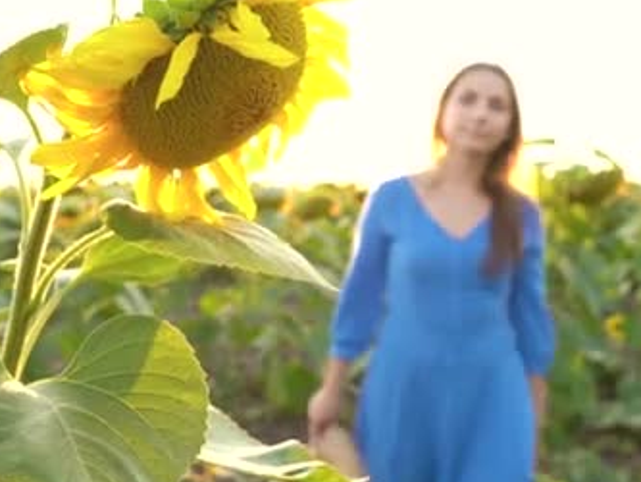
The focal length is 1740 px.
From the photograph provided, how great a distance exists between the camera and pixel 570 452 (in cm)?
543

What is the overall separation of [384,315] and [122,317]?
295 centimetres

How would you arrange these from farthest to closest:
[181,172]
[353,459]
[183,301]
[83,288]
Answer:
[183,301], [83,288], [353,459], [181,172]

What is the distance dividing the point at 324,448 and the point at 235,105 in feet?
8.55

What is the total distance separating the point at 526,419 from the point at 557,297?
2.39 m

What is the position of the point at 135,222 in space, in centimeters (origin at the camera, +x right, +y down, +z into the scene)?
(-9, -1, 82)

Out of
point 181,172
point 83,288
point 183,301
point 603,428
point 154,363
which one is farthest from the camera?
point 603,428

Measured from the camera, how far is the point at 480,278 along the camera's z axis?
3.54m

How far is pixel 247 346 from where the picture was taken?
5852 millimetres

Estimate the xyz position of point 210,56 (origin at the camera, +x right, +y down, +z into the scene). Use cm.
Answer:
(-6, -9, 89)

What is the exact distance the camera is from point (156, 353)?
78cm

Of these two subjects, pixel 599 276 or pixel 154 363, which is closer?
pixel 154 363

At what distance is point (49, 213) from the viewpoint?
0.87 meters

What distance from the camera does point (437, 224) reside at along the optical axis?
141 inches

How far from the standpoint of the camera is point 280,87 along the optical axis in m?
0.94

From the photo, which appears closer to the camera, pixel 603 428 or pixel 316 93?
pixel 316 93

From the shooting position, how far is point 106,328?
800 mm

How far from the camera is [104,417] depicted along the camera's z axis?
0.74m

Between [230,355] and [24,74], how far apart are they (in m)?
5.21

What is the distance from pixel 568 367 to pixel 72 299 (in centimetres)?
173

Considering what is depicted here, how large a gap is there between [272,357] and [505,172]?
84.1 inches

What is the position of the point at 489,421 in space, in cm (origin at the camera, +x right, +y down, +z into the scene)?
(34, 37, 355)

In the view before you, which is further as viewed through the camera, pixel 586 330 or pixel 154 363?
pixel 586 330
